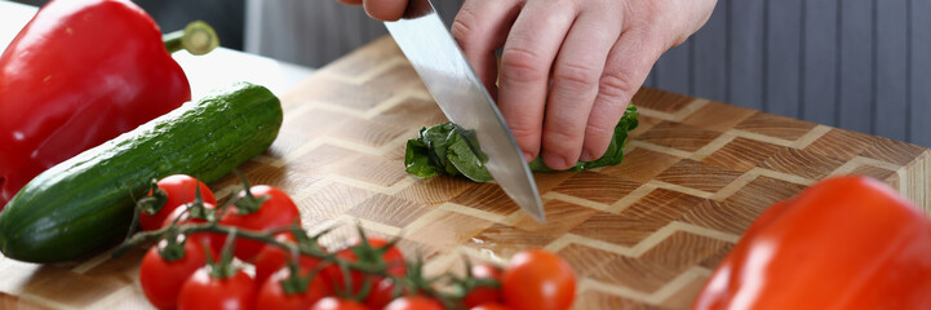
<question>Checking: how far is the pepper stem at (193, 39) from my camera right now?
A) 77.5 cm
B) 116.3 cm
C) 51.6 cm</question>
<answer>A</answer>
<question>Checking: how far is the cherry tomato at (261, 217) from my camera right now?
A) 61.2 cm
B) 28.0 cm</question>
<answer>A</answer>
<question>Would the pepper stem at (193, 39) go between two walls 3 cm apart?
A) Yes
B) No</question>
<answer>A</answer>
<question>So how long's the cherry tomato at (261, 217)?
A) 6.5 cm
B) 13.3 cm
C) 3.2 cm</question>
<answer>C</answer>
